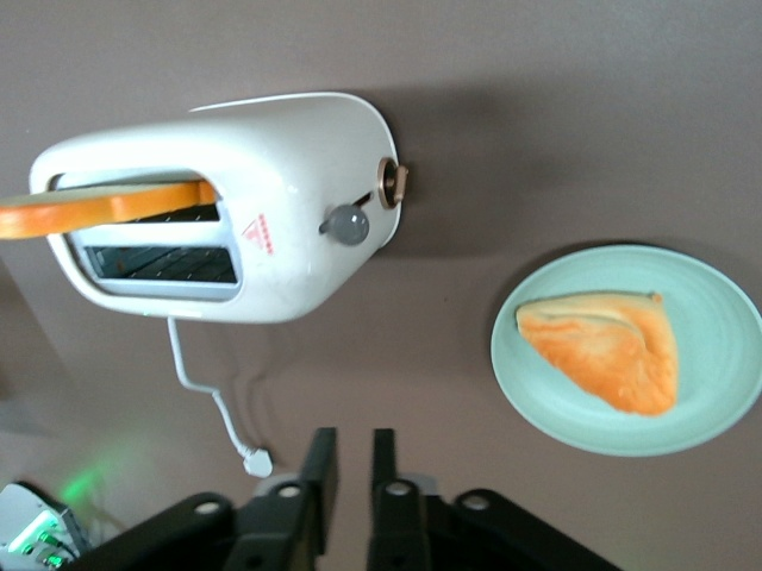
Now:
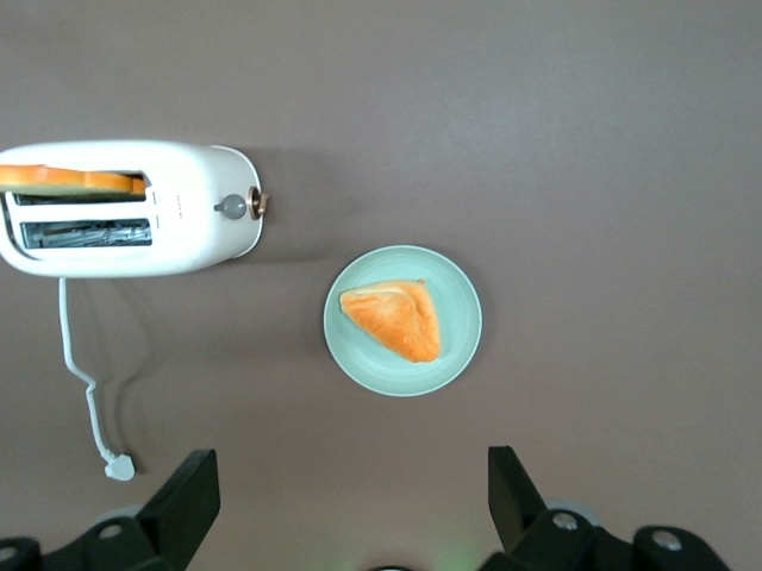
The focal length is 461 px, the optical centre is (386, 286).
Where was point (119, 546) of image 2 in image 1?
on the gripper
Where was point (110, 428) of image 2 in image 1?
[245, 421]
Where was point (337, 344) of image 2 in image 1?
[508, 370]
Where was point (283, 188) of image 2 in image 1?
[433, 149]
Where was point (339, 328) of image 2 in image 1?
[514, 352]
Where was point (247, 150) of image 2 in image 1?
[374, 94]
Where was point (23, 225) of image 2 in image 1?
[88, 249]
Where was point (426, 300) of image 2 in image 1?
[663, 331]
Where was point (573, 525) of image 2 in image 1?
on the gripper
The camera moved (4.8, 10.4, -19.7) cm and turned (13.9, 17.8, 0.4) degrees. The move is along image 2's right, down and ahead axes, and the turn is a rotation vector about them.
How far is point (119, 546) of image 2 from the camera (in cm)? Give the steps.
Same point in image 1: it moves with the camera, so can't triangulate
Depth by eye ≈ 8.8 cm
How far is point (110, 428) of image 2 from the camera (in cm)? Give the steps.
Same point in image 1: (245, 421)
Lens distortion: small
Corrected for the turn = (245, 421) rotated by (-13.9, -17.8, -0.4) degrees = (35, 596)
Shift in y = 596 - 428 = 168 px
Pixels from centre = 596 - 286 = 310 px
Depth = (focal length · move down - pixels from centre · move ahead) / shift = (461 · 10.4 - 310 · (-19.7)) / 168 = (4794.4 - (-6107)) / 168 = 10901.4 / 168 = 64.9 cm
